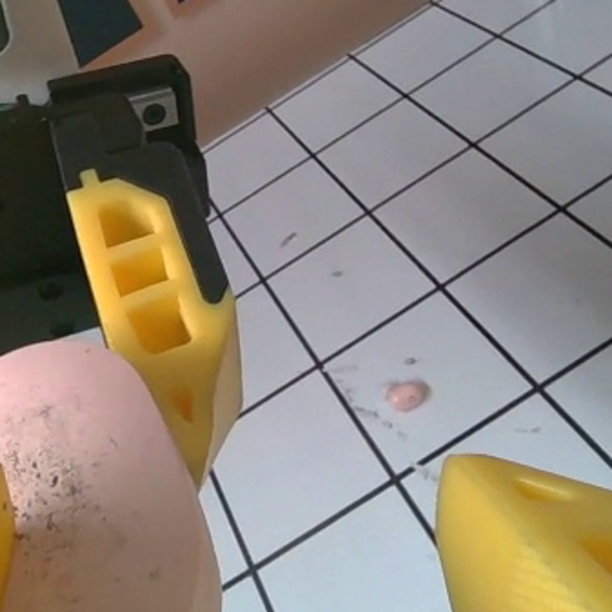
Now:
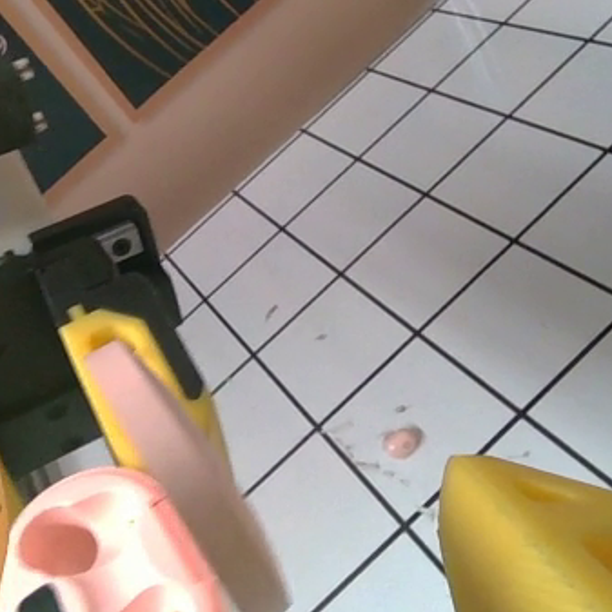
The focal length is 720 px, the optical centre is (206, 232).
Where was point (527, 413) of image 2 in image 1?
[545, 388]
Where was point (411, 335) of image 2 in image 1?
[433, 287]
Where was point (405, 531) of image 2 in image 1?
[395, 484]
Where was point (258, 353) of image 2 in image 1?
[268, 279]
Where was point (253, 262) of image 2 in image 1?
[277, 185]
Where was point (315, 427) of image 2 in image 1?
[316, 364]
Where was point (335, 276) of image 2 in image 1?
[361, 214]
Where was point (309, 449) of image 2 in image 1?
[307, 385]
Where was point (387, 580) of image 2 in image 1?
[370, 529]
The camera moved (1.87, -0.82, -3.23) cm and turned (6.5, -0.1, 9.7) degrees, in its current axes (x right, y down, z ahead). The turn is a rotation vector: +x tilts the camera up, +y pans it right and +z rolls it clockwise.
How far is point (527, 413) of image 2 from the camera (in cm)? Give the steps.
In image 1: (545, 388)
Lens distortion: small
With the camera's turn undone = (545, 388) rotated by (-6.5, 0.1, -9.7) degrees = (585, 414)
Parallax in x = 585 - 527 = 58 px
Pixels from centre = 585 - 206 = 379 px
Depth = (focal length * move right - pixels from centre * move ahead) / parallax = (720 * 1.87 - 379 * (-3.23)) / 58 = (1346.4 - (-1224.17)) / 58 = 2570.57 / 58 = 44.3 cm
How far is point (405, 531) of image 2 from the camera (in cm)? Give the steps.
In image 1: (395, 484)
Lens distortion: small
With the camera's turn undone = (395, 484) rotated by (-6.5, 0.1, -9.7) degrees = (454, 542)
Parallax in x = 454 - 405 = 49 px
Pixels from centre = 454 - 206 = 248 px
Depth = (focal length * move right - pixels from centre * move ahead) / parallax = (720 * 1.87 - 248 * (-3.23)) / 49 = (1346.4 - (-801.04)) / 49 = 2147.44 / 49 = 43.8 cm
